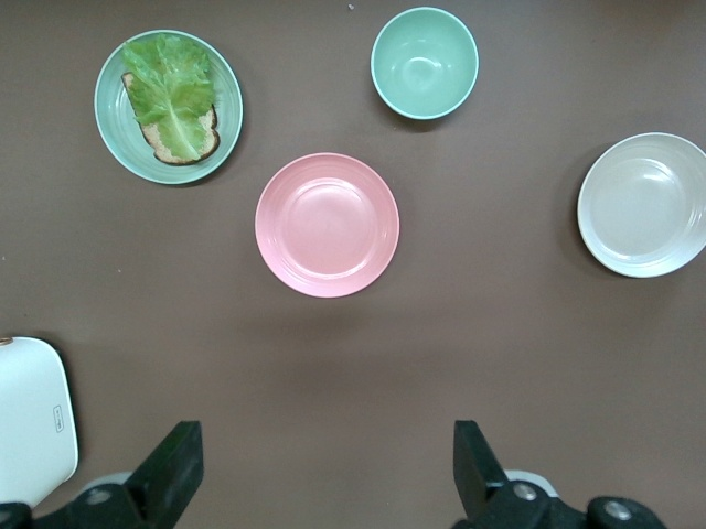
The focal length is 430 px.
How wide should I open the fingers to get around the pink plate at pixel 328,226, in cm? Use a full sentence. To fit around the pink plate at pixel 328,226, the fingers should spread 19.9 centimeters.
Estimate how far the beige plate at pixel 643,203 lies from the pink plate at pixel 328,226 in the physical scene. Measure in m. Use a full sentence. The pink plate at pixel 328,226 and the beige plate at pixel 643,203 are 0.444 meters apart.
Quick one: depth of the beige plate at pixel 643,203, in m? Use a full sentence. The beige plate at pixel 643,203 is at a depth of 0.593 meters.
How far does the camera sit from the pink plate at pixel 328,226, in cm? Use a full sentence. From where the picture was taken, the pink plate at pixel 328,226 is about 60.8 centimeters away.
